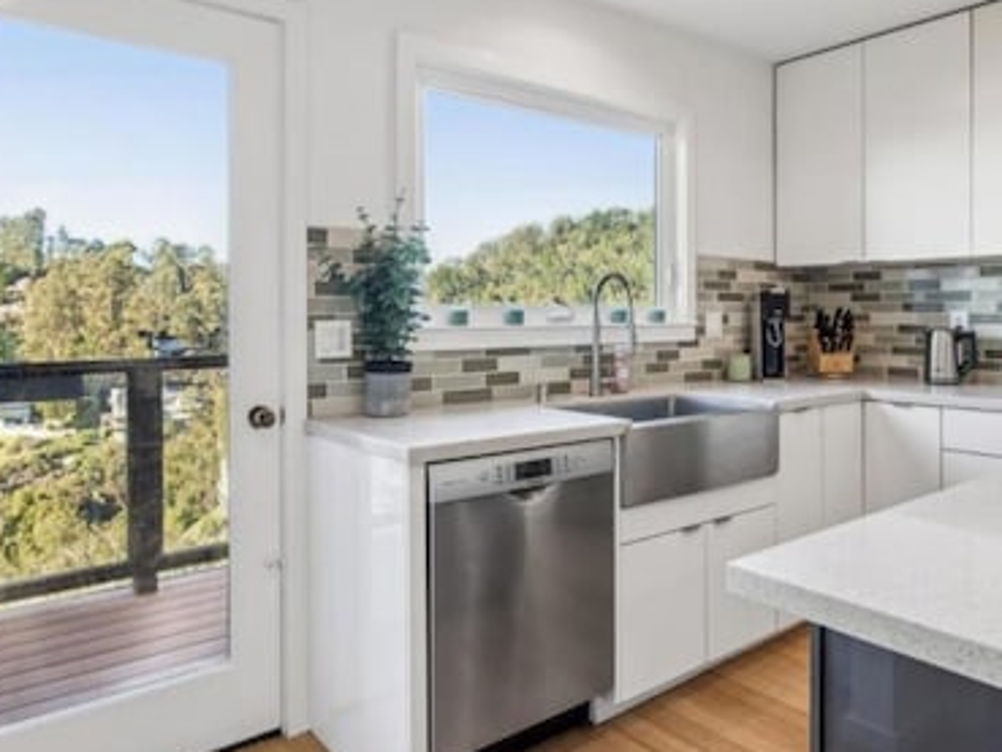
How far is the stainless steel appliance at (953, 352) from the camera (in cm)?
326.6
